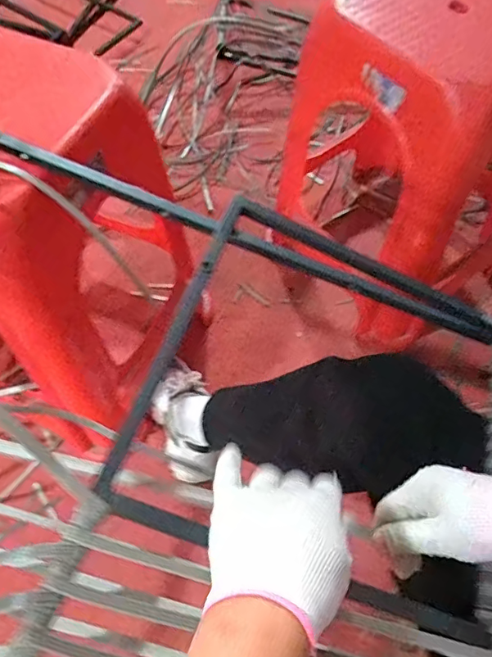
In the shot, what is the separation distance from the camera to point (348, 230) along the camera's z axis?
1.217 meters

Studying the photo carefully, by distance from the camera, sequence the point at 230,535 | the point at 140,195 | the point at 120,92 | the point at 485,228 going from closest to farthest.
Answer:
the point at 230,535
the point at 140,195
the point at 120,92
the point at 485,228

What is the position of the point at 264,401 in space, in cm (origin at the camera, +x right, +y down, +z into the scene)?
(2.5, 9.9, 66.6)

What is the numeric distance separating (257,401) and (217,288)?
0.424m

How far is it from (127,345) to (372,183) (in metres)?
0.695

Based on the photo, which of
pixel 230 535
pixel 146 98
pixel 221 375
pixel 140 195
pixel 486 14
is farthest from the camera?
pixel 146 98

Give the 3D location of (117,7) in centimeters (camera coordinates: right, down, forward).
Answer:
(-33.2, -83.5, 144.3)

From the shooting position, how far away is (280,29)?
138.3 cm

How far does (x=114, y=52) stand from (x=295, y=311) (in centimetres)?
96.7

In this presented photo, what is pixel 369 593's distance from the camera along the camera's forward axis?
346mm

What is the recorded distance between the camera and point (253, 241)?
53.6 centimetres

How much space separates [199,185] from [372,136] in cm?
39.6

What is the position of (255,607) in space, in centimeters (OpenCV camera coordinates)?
(0.5, 14.0, 24.0)

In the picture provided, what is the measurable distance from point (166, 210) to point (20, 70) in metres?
0.267

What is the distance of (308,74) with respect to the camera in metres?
0.835

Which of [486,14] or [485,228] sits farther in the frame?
[485,228]

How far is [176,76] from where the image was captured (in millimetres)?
1344

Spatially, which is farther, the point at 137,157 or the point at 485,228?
the point at 485,228

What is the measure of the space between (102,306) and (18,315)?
1.468ft

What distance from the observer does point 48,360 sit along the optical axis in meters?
0.668

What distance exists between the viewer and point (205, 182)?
120.5 cm

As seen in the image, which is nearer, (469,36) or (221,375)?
(469,36)

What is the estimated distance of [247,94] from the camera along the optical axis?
1.394 metres
